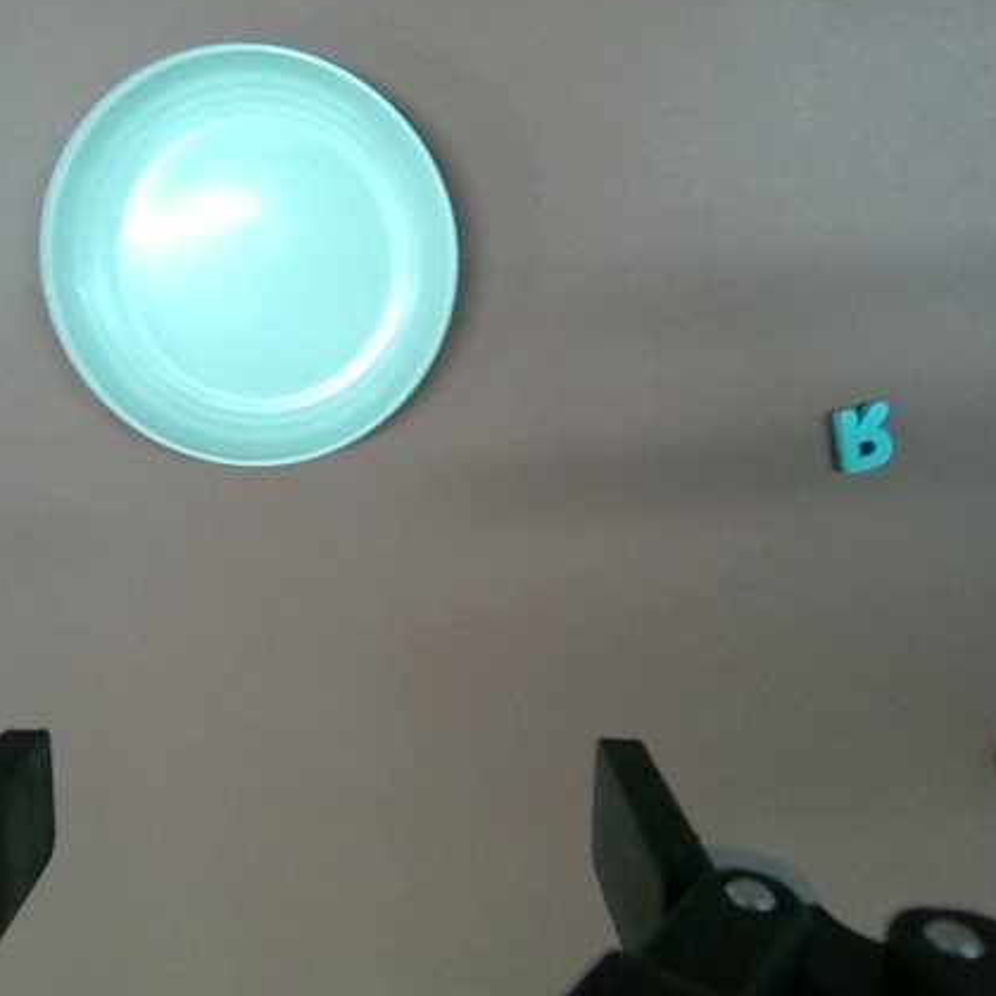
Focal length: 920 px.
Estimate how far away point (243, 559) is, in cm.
49.9
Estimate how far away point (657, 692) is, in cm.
51.6
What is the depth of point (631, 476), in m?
0.489
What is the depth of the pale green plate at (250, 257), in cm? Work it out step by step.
Real size ≈ 19.9 cm
Edge pixels: (249, 46), (249, 464)
Size in pixels = 464 - 46 = 418 px
Depth = focal length · real size / size in pixels = 920 · 19.9 / 418 = 43.8 cm
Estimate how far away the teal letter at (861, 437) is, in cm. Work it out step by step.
Real size ≈ 3.4 cm
Edge pixels: (859, 408), (864, 472)
Size in pixels = √((864 - 859)² + (472 - 408)²) = 64 px
Depth = focal length · real size / size in pixels = 920 · 3.4 / 64 = 48.9 cm
